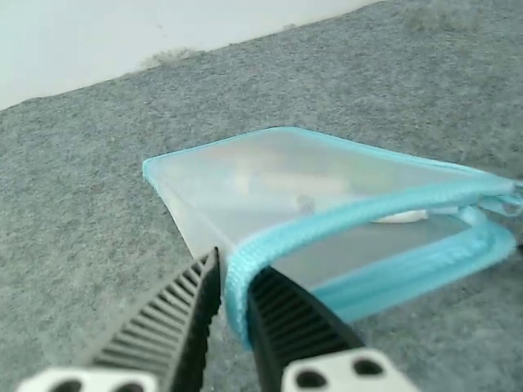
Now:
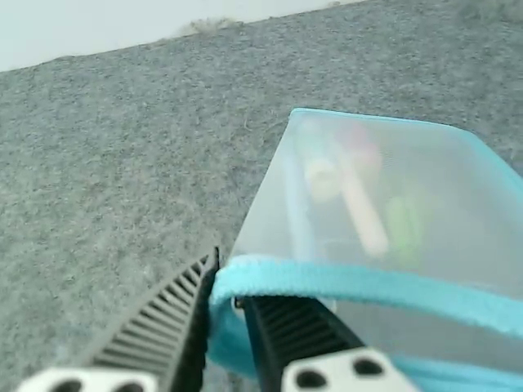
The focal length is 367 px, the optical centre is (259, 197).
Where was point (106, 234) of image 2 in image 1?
[81, 271]
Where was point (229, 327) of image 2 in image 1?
hidden
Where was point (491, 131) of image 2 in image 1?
[442, 135]
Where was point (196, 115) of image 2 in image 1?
[163, 145]
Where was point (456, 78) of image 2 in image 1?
[407, 88]
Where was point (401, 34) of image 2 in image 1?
[353, 51]
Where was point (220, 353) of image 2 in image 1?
hidden
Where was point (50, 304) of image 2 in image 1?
[29, 346]
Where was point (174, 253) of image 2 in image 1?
[149, 283]
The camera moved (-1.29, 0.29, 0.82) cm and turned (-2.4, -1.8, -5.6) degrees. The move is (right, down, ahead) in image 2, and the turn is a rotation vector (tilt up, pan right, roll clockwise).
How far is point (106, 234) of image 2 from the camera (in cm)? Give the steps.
Same point in image 1: (81, 271)
Lens distortion: small
With the camera's turn undone = (81, 271) rotated by (2.4, 1.8, 5.6) degrees = (91, 237)
Disparity in x = 91 − 106 = -15 px
Pixels from centre = 91 − 259 = -168 px
Depth = (focal length × move right − pixels from centre × move ahead) / disparity = (367 × (-1.29) − (-168) × 0.82) / (-15) = (-473.43 − (-137.76)) / (-15) = -335.67 / (-15) = 22.4 cm
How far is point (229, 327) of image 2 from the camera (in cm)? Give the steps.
Same point in image 1: hidden, so can't triangulate
Depth by eye ≈ 10.7 cm
